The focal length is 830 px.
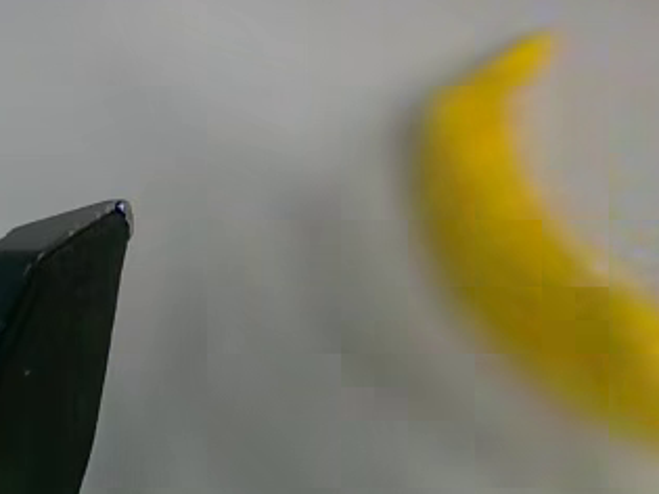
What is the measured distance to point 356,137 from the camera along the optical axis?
213 mm

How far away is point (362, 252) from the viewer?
0.641ft

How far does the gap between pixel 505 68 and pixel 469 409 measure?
0.09 m

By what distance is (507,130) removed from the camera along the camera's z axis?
0.18 metres

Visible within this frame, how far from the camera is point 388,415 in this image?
175mm

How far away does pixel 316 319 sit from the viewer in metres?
0.19

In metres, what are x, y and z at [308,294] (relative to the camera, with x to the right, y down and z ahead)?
(-0.005, 0.011, 0.190)

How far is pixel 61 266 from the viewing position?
81mm

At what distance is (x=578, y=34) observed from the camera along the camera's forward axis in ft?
0.76

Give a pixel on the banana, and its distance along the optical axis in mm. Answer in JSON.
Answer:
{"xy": [561, 292], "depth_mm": 156}

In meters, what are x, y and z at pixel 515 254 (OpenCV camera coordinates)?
(0.036, 0.001, 0.160)

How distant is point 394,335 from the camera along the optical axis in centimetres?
18.4
